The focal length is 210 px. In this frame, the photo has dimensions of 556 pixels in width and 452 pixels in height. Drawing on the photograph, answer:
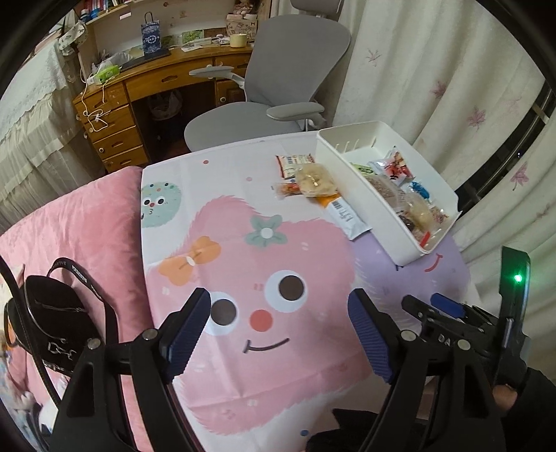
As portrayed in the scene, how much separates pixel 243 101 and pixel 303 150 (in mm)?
875

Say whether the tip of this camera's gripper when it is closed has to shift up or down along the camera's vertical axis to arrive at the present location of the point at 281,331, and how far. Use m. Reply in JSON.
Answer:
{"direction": "down", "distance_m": 0.108}

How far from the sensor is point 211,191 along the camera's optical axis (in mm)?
407

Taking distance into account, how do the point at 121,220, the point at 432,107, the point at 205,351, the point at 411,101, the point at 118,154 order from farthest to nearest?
the point at 118,154, the point at 121,220, the point at 411,101, the point at 432,107, the point at 205,351

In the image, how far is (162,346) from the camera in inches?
2.70

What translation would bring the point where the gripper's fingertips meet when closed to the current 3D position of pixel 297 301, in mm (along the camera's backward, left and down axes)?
(-192, -32, 68)

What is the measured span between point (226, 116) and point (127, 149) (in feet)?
2.421

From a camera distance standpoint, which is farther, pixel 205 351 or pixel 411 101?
pixel 411 101

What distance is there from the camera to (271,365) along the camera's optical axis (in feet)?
0.890

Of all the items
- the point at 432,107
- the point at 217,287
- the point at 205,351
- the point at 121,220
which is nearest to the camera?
the point at 205,351

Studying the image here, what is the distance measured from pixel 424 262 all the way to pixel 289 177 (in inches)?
13.61

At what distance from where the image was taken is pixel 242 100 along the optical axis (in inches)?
42.41

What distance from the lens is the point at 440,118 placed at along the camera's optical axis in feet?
1.093

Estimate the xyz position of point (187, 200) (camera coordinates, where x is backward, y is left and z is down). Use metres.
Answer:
(-0.392, 0.177, -0.069)

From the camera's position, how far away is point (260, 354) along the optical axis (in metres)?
0.279

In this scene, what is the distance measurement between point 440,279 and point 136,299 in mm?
710

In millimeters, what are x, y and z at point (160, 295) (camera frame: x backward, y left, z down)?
(-302, 190, 97)

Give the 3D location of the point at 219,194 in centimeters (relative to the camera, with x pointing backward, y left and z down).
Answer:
(-40.5, 11.3, -8.1)

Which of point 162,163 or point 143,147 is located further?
point 143,147

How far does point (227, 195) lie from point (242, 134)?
0.529 meters

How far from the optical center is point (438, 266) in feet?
1.229

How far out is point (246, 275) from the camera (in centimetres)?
33.5

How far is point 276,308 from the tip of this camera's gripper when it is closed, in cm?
19.9

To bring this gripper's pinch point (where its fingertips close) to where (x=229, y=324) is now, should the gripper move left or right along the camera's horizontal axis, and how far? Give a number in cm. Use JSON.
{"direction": "left", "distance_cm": 7.1}

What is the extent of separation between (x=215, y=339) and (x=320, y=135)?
412mm

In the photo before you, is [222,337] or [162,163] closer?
[222,337]

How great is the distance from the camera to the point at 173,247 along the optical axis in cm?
34.4
